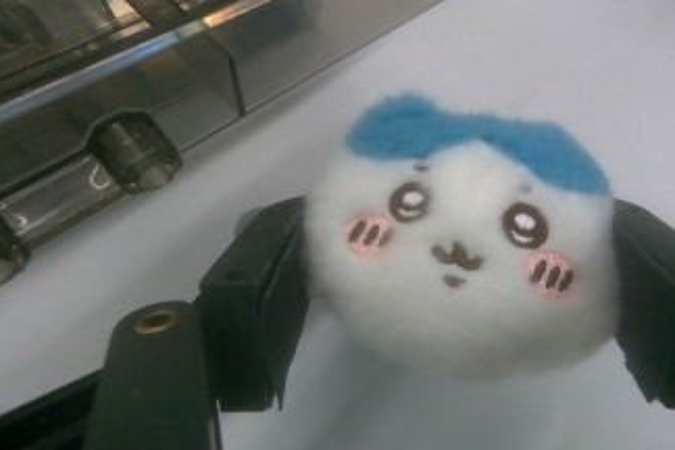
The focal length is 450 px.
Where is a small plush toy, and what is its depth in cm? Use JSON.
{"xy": [461, 255], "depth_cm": 7.5}
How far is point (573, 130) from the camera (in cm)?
20.7
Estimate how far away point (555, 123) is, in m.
0.207
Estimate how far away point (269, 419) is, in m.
0.133
